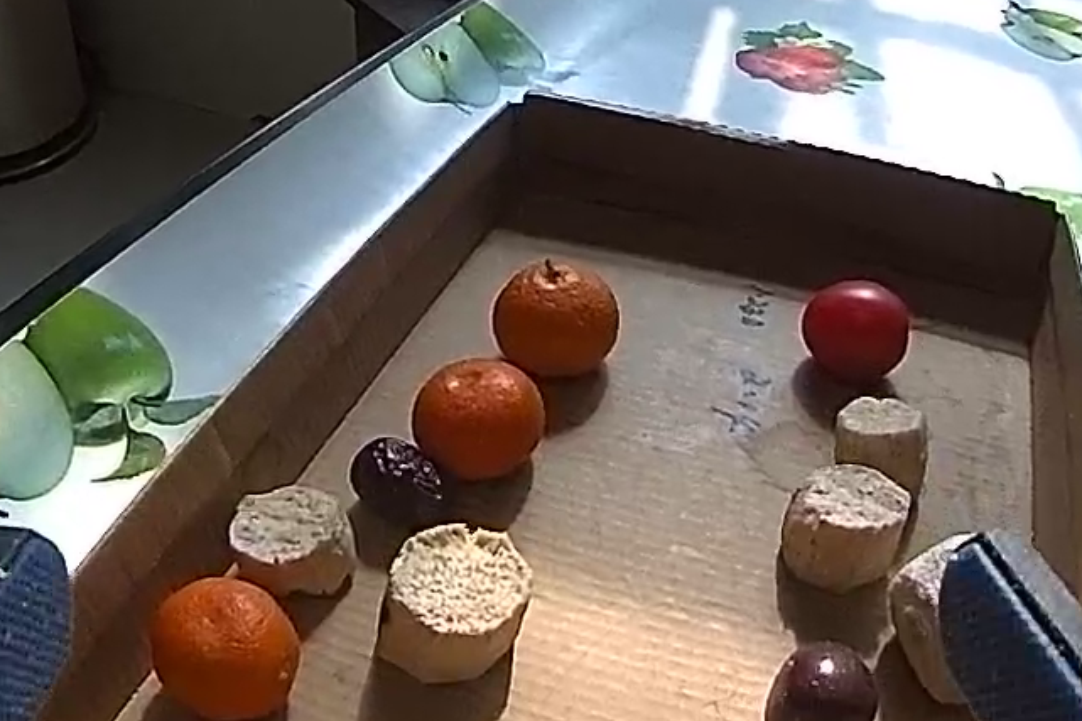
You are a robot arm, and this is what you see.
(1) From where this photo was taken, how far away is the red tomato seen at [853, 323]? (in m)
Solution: I'd say 0.287 m.
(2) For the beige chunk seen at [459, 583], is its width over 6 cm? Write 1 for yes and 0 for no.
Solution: 0
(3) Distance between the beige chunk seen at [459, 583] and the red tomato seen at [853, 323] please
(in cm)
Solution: That's roughly 14.2 cm.
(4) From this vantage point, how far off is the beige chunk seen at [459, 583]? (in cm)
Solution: Close to 21.1 cm.
